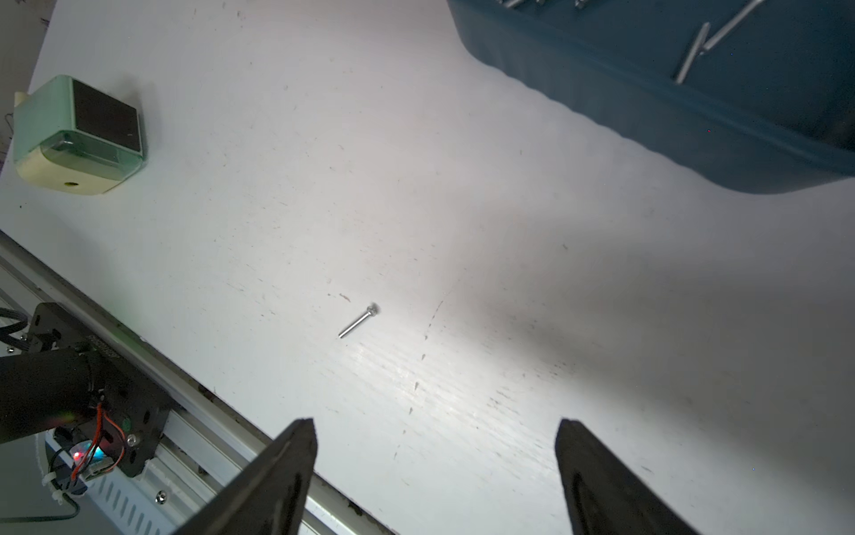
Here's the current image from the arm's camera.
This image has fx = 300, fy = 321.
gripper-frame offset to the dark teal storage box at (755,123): 11.8 cm right, 8.2 cm up, 5.8 cm forward.
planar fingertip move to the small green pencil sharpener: 28.8 cm left, 6.6 cm up.
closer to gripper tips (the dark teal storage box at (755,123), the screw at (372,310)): The screw.
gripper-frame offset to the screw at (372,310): 4.1 cm left, 3.3 cm down, 11.2 cm forward.
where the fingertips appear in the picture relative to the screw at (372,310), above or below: Below.
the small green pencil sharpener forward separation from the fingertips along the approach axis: 19.8 cm.
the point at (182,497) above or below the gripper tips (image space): Below.
